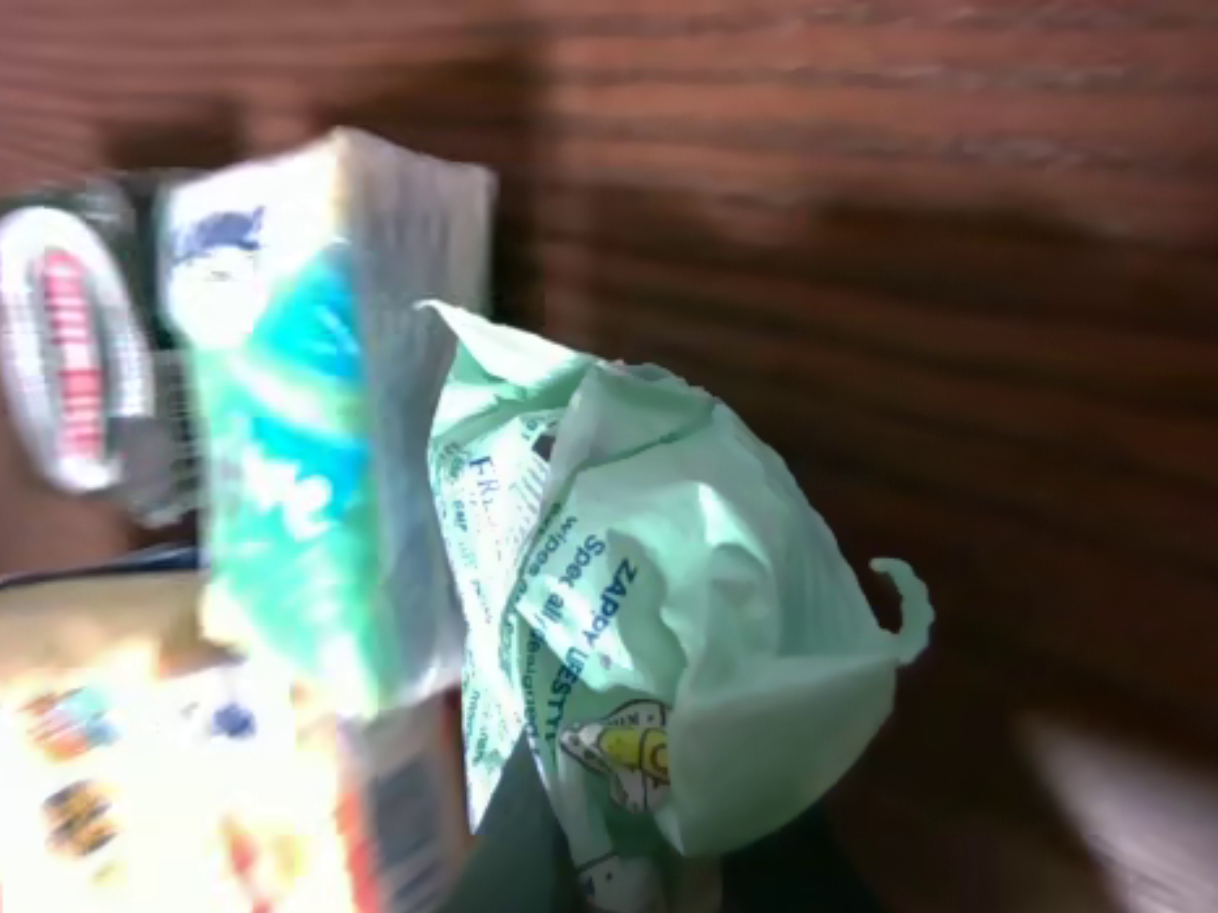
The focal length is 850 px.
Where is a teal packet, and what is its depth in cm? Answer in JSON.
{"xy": [329, 233], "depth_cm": 9.9}
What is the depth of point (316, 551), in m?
0.108
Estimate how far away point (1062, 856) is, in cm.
9.2
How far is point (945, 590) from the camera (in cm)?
9.4
